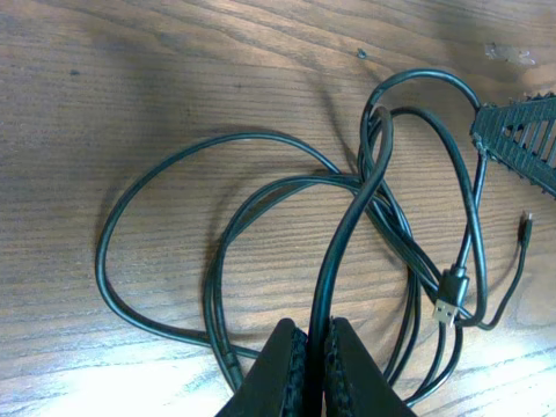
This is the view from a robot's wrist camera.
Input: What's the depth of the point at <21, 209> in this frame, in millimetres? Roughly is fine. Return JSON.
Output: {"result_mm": 192}
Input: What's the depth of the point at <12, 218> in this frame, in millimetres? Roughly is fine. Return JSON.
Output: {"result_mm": 191}
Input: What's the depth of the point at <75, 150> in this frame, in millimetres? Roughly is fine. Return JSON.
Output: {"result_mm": 205}
